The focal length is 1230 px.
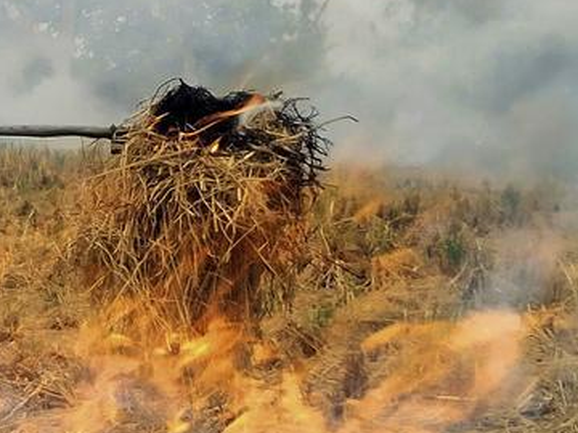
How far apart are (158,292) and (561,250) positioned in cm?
415

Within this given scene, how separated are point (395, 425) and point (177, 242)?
1479 millimetres

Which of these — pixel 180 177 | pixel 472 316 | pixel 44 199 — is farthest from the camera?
pixel 44 199

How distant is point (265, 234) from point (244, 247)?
8cm

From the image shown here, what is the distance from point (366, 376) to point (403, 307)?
46.9 inches

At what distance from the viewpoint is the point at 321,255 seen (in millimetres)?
6480

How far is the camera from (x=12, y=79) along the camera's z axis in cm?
1937

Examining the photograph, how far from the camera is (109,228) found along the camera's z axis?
12.9 ft

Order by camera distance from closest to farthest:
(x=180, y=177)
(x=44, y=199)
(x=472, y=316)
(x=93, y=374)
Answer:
(x=180, y=177)
(x=93, y=374)
(x=472, y=316)
(x=44, y=199)

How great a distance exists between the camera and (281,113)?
13.3 ft

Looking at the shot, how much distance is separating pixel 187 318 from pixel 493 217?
16.7 ft

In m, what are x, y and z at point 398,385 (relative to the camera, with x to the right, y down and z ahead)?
(0.47, 0.73, 5.29)

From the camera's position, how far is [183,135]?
12.7 ft

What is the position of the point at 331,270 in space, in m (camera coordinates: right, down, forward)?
(0.22, 0.29, 6.58)

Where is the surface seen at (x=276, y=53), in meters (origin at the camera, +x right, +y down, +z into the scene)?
(-0.14, -1.72, 13.19)

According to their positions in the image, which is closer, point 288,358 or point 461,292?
point 288,358

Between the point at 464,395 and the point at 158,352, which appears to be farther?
the point at 464,395

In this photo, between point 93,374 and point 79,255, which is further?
point 93,374

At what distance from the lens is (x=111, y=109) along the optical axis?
18.0m

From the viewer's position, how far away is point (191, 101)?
13.0 ft

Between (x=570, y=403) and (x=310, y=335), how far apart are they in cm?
131

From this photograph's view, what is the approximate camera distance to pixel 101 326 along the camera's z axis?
4.25 metres

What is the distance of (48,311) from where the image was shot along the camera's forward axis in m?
6.27
